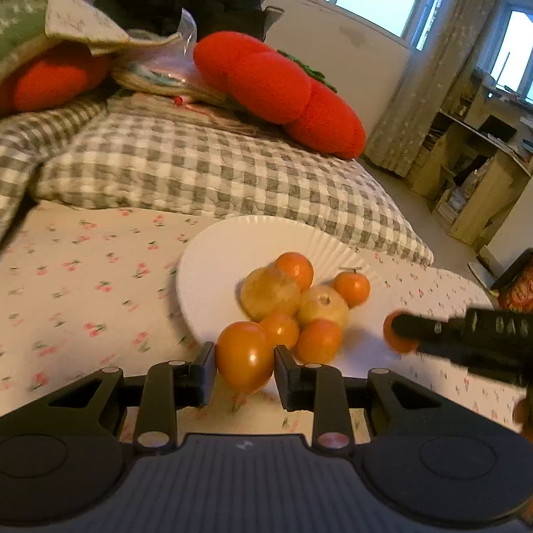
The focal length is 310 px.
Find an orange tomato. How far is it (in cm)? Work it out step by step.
Pixel: (243, 355)
Edges: (244, 322), (244, 395)
Size in the image = 395 - 322 = 73 px
Real size ≈ 3.5 cm
Distance = focal length × real size / size in the image = 310 × 3.5 / 73 = 14.9 cm
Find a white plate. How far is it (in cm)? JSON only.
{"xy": [208, 263], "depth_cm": 26.2}
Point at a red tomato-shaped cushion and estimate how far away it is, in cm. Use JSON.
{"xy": [282, 94], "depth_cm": 37.7}
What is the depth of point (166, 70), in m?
0.443
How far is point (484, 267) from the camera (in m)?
1.474
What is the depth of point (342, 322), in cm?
25.2
